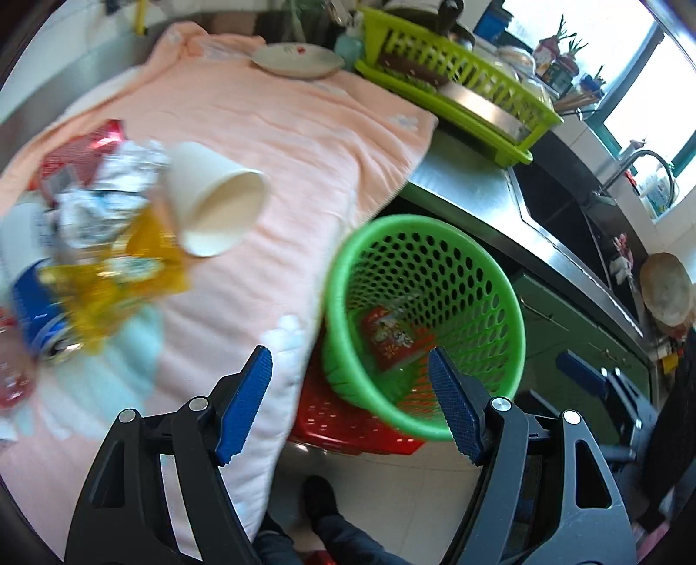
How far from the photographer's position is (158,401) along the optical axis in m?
0.129

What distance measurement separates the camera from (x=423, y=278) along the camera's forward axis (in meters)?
0.417

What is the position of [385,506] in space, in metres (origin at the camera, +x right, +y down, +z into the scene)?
(0.130, 0.826, 0.716)

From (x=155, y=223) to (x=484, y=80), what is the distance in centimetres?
50.7

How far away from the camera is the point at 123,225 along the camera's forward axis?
0.426ft

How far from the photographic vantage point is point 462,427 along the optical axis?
73mm

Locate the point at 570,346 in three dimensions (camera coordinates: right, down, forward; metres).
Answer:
(0.594, 0.177, 0.526)

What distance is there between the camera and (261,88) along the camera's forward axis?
32.3 cm

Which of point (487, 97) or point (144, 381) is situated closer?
point (144, 381)

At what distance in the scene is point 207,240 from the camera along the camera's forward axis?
19.0cm

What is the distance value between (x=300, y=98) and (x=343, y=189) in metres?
0.203

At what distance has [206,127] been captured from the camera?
0.825 feet

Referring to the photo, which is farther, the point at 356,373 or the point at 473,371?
the point at 473,371

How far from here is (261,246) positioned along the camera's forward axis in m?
0.204

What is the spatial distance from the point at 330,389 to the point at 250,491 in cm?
31.1

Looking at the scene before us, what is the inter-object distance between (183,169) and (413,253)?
311 mm

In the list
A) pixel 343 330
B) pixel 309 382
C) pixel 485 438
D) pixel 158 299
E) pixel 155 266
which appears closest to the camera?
pixel 485 438

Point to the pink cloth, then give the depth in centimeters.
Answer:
(282,143), 26.9 centimeters
